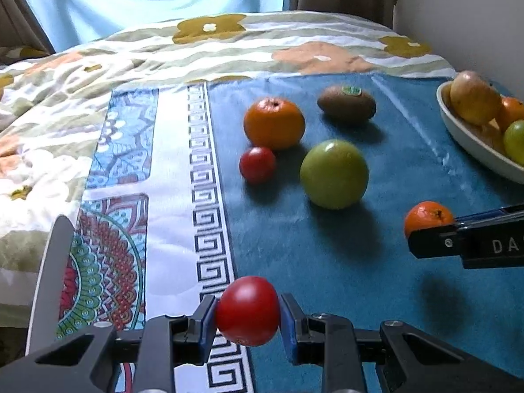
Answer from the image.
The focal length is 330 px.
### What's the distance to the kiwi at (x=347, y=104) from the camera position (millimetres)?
Approximately 321 mm

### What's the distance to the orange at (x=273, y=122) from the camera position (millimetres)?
Approximately 286 mm

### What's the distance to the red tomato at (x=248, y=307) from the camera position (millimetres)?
Approximately 133 mm

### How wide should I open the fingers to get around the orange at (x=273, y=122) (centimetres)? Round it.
Approximately 6 cm

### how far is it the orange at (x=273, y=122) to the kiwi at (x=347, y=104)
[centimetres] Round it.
Approximately 10 cm

